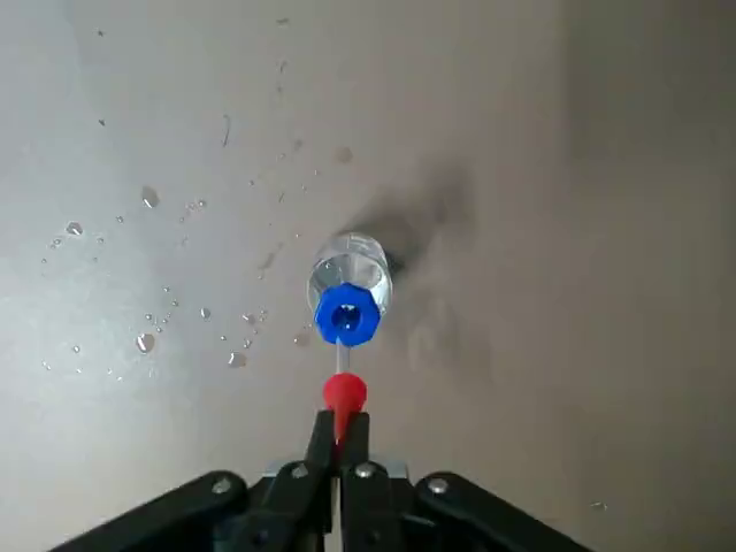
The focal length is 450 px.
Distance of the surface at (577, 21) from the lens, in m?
0.297 m
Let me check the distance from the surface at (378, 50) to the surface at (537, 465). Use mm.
374 mm
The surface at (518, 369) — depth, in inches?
14.8 in
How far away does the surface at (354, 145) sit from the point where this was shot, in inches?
12.4 in
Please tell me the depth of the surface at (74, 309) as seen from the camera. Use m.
0.345 m
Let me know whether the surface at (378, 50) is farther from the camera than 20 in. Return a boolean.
False
